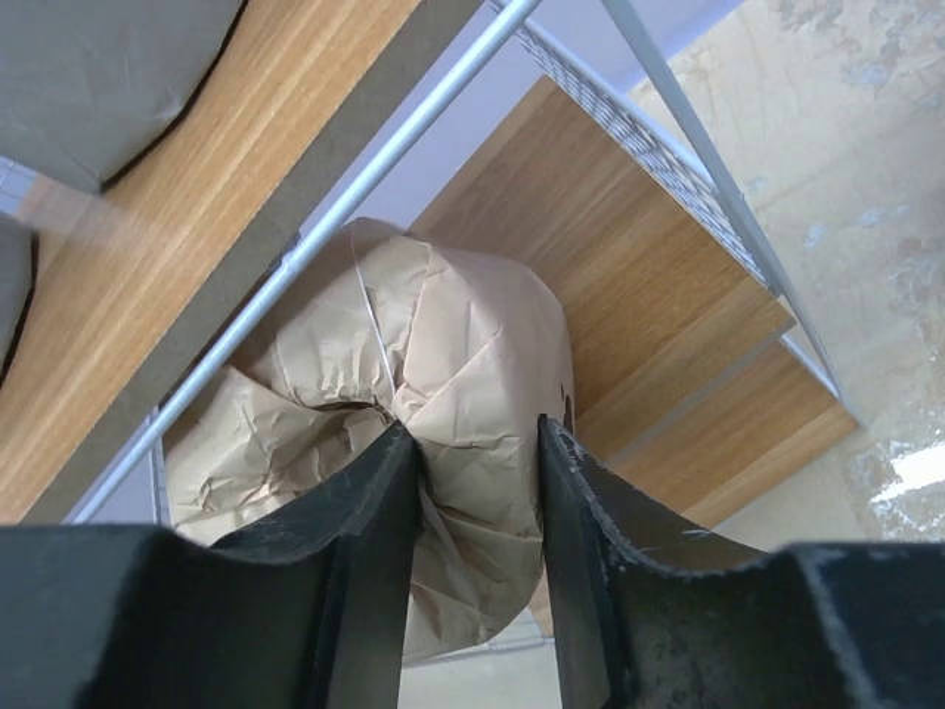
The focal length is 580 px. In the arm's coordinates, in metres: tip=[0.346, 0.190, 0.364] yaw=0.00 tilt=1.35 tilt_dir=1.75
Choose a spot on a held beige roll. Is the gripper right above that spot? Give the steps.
Held beige roll: pixel (473, 340)
Where the gripper would land: (478, 433)
Gap right in the image ≈ 0.022 m
Gap up in the image ≈ 0.010 m
Image right, in the arm's axes = (cos(yaw), sin(yaw)) = (cos(0.00), sin(0.00)) = (1.000, 0.000)
Image up, in the arm's axes = (-sin(yaw), cos(yaw)) = (0.000, 1.000)
Move = gap right · image right + gap up · image up = 0.022 · (1.000, 0.000) + 0.010 · (0.000, 1.000) = (0.022, 0.010) m
Target = tip + move = (0.346, 0.190) + (0.022, 0.010) = (0.368, 0.200) m
Length of the move = √(0.022² + 0.010²) = 0.024 m
Lined up (within 0.02 m)? 0.024 ≥ 0.02, so no
